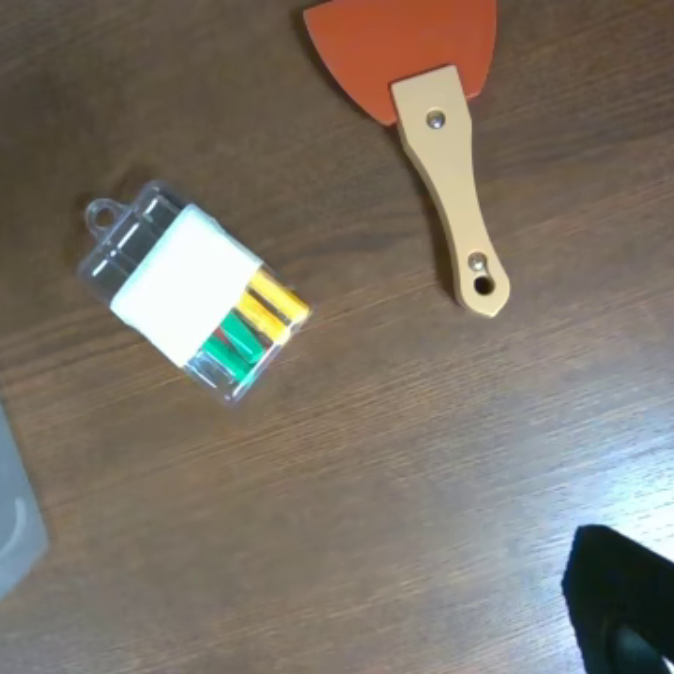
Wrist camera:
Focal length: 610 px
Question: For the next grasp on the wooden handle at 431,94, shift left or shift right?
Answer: Right

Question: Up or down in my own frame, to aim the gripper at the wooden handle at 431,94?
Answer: Up

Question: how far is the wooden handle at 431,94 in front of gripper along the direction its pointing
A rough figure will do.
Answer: 0.27 metres

